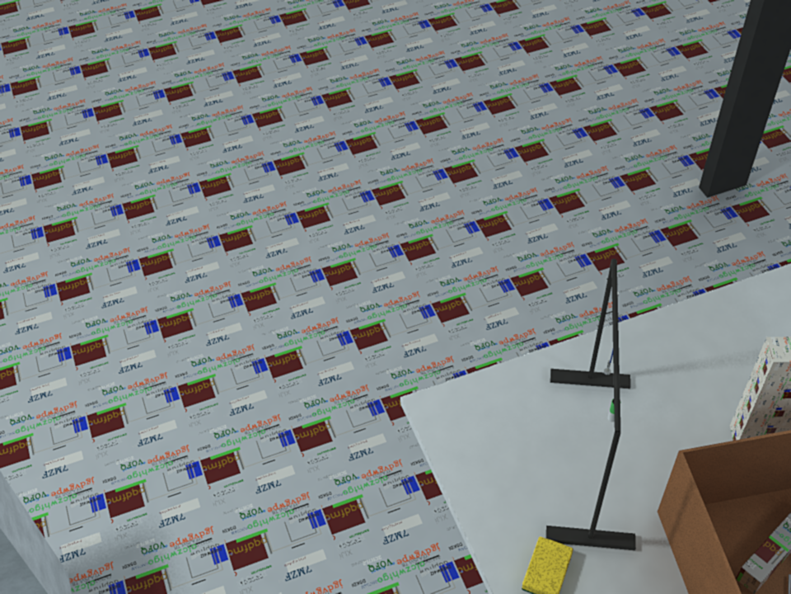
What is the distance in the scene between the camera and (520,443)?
2.002 metres

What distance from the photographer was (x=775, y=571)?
71.62 inches

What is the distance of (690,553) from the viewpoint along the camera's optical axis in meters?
1.759

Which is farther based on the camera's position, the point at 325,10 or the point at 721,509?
the point at 325,10

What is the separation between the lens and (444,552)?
9.189 ft

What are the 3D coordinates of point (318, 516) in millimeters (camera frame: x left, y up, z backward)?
(215, -614, -2879)

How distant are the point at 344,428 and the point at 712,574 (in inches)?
60.67

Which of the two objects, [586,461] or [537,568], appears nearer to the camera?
[537,568]

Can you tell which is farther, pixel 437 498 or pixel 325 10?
pixel 325 10

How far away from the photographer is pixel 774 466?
72.22 inches

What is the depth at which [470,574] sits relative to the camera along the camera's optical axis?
2758 millimetres

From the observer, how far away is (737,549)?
1.848 m

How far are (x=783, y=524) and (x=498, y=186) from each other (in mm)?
2036

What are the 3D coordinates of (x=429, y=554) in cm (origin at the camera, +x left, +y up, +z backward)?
(-9.3, -70.0, -279.8)

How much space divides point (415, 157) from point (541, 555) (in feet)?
7.180

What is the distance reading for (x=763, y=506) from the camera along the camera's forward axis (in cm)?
189.9

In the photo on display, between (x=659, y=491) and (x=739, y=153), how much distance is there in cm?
188.5
